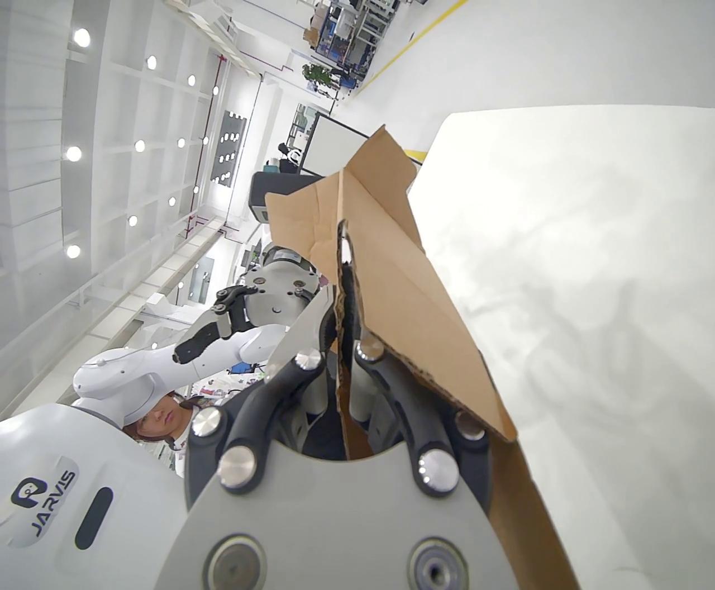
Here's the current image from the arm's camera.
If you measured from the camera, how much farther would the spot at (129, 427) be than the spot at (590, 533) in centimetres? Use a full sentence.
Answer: The distance from the camera to the spot at (129, 427) exceeds that to the spot at (590, 533) by 58.7 centimetres.
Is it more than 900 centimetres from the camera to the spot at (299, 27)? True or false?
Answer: false
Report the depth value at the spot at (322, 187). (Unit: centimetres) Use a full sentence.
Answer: The camera is separated from the spot at (322, 187) by 14.1 centimetres.
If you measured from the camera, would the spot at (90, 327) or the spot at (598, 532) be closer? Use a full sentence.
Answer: In this photo, of the spot at (90, 327) and the spot at (598, 532), the one closer to the camera is the spot at (598, 532).
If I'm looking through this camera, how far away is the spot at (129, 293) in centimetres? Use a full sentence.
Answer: The spot at (129, 293) lies at roughly 533.2 centimetres from the camera.
